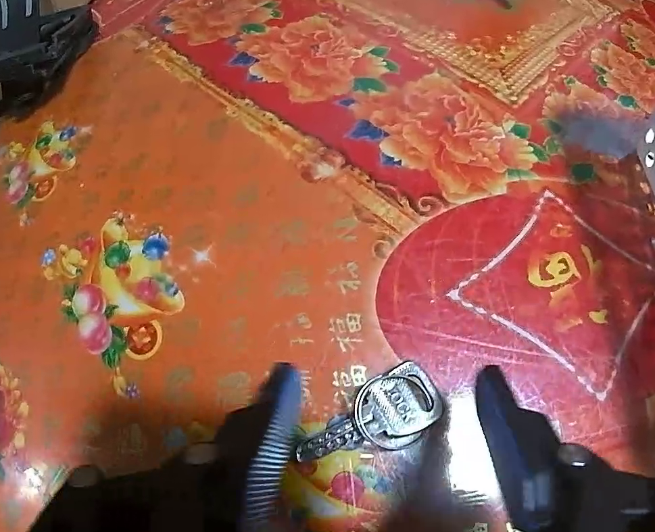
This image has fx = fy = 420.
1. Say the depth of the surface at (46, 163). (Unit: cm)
20.8cm
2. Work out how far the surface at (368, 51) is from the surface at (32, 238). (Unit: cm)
22.9cm
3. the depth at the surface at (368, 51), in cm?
24.1cm
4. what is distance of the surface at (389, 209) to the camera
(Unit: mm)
185mm
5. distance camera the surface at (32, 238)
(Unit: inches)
7.2in
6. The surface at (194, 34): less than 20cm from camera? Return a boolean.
False
